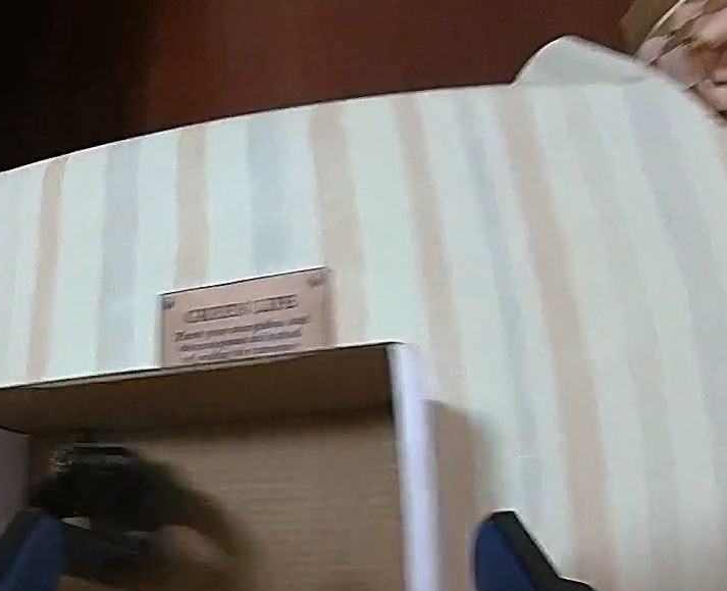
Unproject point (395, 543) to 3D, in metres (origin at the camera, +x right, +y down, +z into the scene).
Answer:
(0.013, 0.086, 0.209)

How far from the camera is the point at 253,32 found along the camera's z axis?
36.39 inches

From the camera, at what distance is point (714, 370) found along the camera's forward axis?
21.3cm

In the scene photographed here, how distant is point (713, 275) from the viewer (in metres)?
0.225

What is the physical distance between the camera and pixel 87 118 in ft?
3.027

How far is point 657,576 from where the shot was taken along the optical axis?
0.626 feet

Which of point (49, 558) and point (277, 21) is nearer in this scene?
point (49, 558)

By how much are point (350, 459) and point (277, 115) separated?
15.9cm

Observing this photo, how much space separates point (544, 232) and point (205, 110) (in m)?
0.748

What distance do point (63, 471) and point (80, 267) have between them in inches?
3.80

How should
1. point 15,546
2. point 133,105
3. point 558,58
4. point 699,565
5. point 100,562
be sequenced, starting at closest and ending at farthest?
point 15,546, point 699,565, point 100,562, point 558,58, point 133,105

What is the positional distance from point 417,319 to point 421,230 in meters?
0.038

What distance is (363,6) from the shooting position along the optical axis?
0.908m

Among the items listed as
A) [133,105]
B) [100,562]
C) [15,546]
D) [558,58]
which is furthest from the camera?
[133,105]

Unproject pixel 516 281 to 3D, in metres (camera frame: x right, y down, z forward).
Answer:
(0.059, -0.006, 0.238)

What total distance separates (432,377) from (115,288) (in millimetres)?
145

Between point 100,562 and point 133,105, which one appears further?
point 133,105

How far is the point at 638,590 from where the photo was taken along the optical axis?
19.0cm

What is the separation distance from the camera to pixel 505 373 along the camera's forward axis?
0.743 feet

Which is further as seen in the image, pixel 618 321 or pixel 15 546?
pixel 618 321

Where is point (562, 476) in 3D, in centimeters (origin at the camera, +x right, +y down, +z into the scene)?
(7.2, 6.2, 21.0)

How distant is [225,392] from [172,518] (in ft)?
0.225

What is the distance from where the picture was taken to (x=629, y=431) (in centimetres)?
21.1
